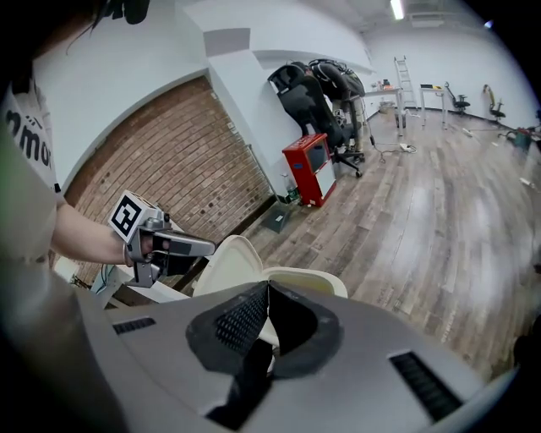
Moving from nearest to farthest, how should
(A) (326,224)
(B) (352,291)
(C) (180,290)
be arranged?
1. (B) (352,291)
2. (A) (326,224)
3. (C) (180,290)

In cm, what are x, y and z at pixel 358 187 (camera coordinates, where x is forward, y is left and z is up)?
(102.4, -83.0, 28.4)

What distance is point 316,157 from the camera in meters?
0.895

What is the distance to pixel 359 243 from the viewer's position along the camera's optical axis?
0.692 metres

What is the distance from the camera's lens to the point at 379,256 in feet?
1.884

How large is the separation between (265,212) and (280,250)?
0.565 m

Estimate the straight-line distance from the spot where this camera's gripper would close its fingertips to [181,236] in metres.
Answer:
0.157

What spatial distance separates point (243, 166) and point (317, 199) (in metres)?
0.734

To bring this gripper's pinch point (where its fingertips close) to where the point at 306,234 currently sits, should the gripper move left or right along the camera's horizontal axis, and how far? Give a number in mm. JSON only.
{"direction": "right", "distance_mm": 289}

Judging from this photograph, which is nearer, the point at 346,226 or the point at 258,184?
the point at 346,226

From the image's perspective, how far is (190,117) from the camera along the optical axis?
29.82 inches

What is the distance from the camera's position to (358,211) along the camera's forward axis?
855mm

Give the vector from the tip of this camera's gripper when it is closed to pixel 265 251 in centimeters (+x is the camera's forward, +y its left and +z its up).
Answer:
(89.5, 2.0, -21.7)

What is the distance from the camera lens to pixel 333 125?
883 millimetres

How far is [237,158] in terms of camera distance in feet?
3.568

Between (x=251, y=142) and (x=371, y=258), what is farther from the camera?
(x=251, y=142)

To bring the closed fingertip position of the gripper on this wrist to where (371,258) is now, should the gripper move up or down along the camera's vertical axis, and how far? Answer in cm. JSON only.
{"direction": "down", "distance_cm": 17.6}

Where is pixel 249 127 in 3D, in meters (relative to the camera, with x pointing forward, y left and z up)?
(0.878, 0.153, 0.716)

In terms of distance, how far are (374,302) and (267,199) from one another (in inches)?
49.69

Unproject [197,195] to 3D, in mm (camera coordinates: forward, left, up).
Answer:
(990, 607, 188)

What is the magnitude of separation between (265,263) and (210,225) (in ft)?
2.041

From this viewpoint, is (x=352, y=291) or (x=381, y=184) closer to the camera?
(x=352, y=291)

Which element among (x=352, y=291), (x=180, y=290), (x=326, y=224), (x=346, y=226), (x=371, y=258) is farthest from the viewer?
(x=180, y=290)

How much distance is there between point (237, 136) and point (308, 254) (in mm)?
1139

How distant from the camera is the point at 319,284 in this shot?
1.051 feet

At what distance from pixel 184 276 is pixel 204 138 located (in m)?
1.301

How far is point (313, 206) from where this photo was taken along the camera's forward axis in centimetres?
112.5
